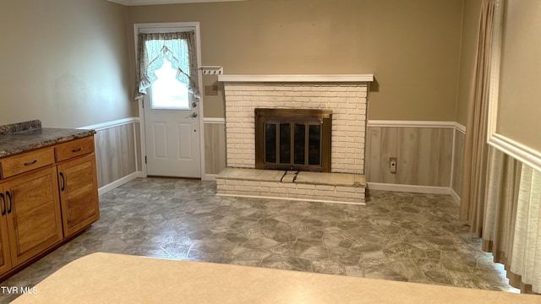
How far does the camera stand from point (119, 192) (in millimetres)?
5234

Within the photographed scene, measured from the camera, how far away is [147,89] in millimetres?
5699

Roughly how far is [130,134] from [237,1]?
2.34m

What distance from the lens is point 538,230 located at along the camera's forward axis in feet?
8.00

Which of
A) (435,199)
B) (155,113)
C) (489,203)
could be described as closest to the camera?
(489,203)

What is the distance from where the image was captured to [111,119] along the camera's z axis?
5.34 metres

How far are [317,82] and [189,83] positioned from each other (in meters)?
1.71

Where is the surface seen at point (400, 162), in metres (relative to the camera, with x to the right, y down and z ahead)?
(1.64, 0.13, 5.18)

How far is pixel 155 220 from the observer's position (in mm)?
4234

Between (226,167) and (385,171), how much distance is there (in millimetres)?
2123

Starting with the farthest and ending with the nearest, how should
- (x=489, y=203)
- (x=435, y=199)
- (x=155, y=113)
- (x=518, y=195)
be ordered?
(x=155, y=113)
(x=435, y=199)
(x=489, y=203)
(x=518, y=195)

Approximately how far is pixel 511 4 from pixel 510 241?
1636mm

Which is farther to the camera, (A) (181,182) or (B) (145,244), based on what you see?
(A) (181,182)

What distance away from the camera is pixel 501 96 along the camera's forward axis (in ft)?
9.59

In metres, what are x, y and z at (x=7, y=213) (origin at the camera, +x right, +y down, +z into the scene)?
(-1.89, 0.44, 2.94)

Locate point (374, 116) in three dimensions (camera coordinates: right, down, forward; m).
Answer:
(1.30, -0.44, 5.14)

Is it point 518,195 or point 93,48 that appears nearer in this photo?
point 518,195

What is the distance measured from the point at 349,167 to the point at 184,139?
7.57 ft

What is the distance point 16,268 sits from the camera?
10.1 ft

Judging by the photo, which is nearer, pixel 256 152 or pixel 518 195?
pixel 518 195

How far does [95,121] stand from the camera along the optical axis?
16.6ft

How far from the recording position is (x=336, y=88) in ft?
16.7

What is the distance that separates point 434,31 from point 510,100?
2.33 metres
